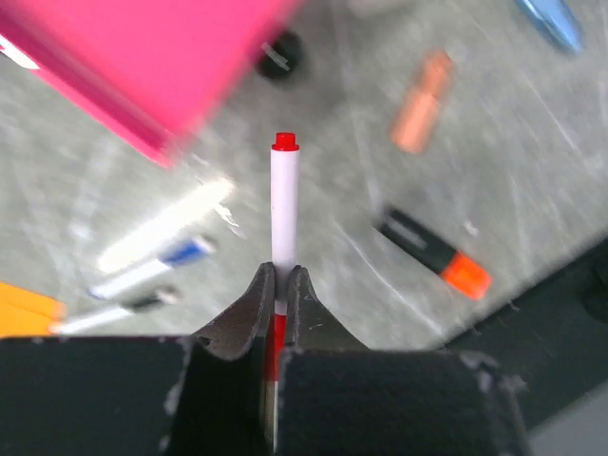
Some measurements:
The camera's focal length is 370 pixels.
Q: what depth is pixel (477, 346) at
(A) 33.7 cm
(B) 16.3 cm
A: (A) 33.7 cm
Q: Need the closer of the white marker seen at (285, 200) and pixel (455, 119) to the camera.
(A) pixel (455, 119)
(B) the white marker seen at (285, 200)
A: (B) the white marker seen at (285, 200)
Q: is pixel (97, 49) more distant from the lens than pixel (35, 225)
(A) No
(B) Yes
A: (A) No
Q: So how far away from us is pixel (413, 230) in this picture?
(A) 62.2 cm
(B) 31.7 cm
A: (B) 31.7 cm
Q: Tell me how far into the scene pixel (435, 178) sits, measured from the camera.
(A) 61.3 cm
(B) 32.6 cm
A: (B) 32.6 cm
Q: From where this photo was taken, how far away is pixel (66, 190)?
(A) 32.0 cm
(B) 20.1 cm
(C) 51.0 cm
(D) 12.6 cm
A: (A) 32.0 cm
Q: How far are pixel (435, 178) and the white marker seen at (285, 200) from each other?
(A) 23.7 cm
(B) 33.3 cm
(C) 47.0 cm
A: (A) 23.7 cm
